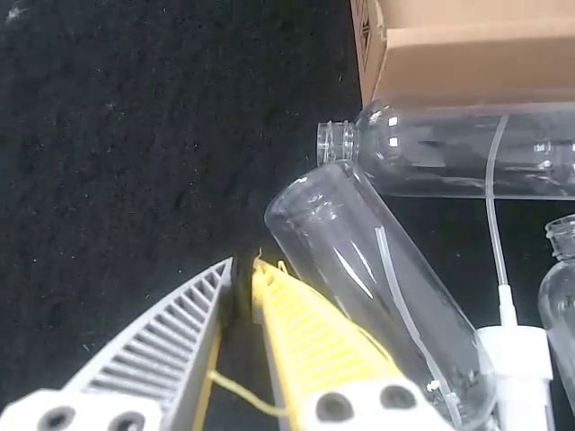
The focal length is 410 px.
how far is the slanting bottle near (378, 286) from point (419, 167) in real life 5.2 cm
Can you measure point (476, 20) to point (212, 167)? 15.4 cm
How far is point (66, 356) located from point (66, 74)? 14.6 cm
